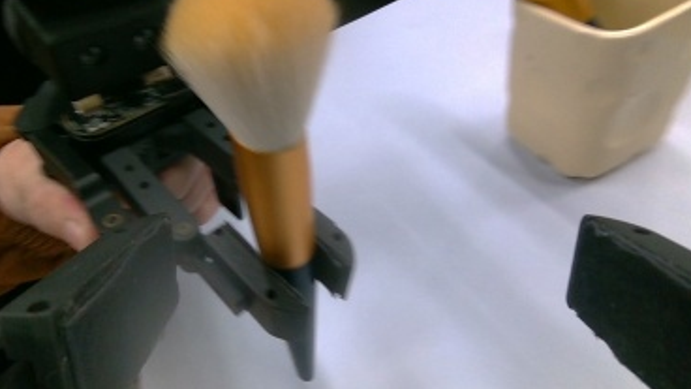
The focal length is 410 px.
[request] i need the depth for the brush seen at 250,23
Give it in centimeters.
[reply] 6.5 cm or so.
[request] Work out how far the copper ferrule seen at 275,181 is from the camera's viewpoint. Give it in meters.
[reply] Around 0.099 m.
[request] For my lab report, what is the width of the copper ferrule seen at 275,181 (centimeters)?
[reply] My estimate is 1.7 cm.
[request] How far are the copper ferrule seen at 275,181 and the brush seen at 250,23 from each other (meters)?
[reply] Roughly 0.041 m in a straight line.
